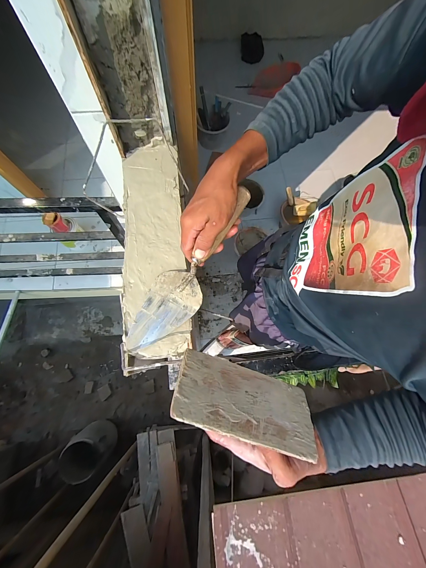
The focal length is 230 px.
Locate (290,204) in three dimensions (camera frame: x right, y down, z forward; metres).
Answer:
(0.520, -0.533, 1.508)

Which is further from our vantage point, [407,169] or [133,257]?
[133,257]

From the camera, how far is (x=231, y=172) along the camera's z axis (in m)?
0.30

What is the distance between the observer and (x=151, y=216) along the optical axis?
0.45 meters

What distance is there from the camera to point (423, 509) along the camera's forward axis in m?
1.02

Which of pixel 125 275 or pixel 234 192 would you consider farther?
pixel 125 275

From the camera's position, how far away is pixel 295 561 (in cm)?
94.1

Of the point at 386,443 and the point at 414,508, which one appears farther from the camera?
the point at 414,508

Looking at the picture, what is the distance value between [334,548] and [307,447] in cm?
124.3

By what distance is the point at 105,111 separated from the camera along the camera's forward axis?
0.40 m

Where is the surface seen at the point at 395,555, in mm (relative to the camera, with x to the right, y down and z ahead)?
(773, 1151, 957)

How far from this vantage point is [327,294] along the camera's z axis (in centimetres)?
30.3

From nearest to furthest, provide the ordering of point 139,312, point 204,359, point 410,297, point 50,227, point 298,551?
point 410,297 < point 204,359 < point 139,312 < point 298,551 < point 50,227

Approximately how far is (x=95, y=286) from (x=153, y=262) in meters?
1.40

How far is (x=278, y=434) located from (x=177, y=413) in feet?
0.39

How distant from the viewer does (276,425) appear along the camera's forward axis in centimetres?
26.0

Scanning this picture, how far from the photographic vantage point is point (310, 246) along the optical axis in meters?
0.38

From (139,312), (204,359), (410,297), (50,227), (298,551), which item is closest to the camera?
(410,297)

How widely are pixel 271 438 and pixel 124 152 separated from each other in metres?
0.58

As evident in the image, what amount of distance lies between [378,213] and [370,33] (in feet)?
0.72

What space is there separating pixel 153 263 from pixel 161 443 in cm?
246.9

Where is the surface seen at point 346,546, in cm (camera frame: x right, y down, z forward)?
(57.0, 111.6, 96.1)

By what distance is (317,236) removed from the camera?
0.36m
